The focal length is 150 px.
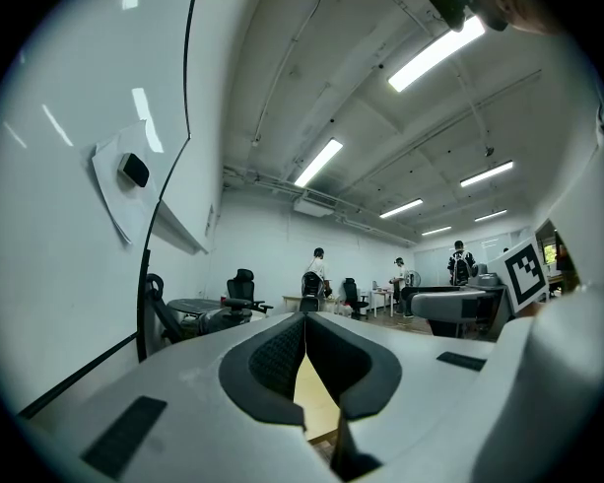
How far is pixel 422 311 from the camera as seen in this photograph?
0.410 ft

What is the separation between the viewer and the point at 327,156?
1940 millimetres

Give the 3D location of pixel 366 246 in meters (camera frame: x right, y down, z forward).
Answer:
(2.202, 0.188, 4.885)

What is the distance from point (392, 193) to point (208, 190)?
14.899ft

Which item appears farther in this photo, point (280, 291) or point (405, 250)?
point (405, 250)

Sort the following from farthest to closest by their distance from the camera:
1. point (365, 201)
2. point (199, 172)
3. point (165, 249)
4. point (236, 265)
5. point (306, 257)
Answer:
point (365, 201) → point (306, 257) → point (236, 265) → point (199, 172) → point (165, 249)

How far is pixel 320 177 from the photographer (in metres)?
3.310

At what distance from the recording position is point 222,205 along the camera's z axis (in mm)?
3084

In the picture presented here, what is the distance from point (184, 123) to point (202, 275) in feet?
8.543

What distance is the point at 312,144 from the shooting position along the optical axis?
2.377 m

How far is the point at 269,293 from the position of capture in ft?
10.410

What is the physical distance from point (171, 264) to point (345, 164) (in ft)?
10.845

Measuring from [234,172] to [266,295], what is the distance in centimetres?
265.8

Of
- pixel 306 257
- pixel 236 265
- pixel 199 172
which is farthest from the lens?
pixel 306 257

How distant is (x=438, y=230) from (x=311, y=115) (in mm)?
6089

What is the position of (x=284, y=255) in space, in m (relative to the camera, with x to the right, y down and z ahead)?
(-0.424, 0.343, 3.529)

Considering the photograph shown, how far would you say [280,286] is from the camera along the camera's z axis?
332.3cm

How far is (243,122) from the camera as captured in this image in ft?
5.537

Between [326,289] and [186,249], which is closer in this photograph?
[186,249]

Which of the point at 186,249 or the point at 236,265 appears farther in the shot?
the point at 236,265

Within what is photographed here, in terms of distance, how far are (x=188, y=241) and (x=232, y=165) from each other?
5.142 ft

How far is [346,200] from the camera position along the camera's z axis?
171.99 inches

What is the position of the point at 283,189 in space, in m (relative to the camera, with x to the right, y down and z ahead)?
(-0.430, -1.193, 3.302)
